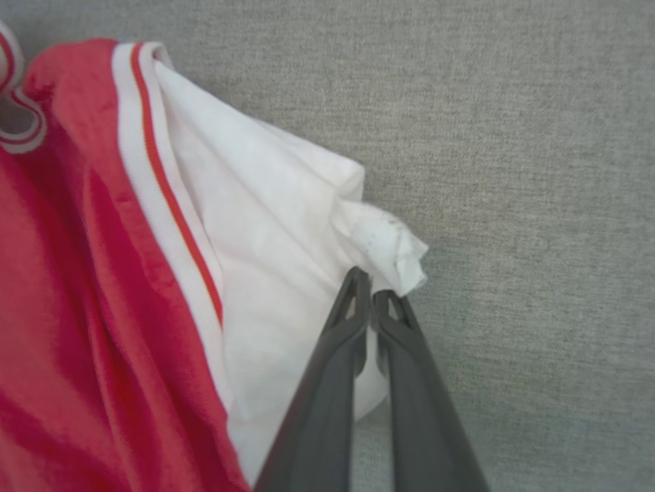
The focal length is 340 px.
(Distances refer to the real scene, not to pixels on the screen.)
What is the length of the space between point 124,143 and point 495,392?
15.5 centimetres

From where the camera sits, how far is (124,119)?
4.59 inches

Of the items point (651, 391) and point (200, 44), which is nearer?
point (651, 391)

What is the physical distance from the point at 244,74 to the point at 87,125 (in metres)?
0.059

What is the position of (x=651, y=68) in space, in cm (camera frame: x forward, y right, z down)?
(9.9, 10.8, -6.0)

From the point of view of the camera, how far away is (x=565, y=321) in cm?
10.8

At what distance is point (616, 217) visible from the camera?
4.04 inches

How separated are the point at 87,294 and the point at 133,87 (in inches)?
3.08

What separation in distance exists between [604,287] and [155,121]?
0.163 meters

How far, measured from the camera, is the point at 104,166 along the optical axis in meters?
0.120

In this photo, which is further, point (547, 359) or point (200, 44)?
point (200, 44)

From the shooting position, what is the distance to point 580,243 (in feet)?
0.347

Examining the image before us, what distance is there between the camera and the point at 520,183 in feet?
0.362

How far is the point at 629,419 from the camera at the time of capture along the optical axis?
104 millimetres

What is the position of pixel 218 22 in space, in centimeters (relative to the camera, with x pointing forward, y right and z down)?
(14.1, -4.5, -9.3)

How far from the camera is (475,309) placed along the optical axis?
0.116m

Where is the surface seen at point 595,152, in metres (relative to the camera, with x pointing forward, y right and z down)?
(0.104, 0.090, -0.031)

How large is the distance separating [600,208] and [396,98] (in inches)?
3.15

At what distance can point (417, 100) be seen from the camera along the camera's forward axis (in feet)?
0.391

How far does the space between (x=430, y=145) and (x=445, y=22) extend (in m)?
0.045
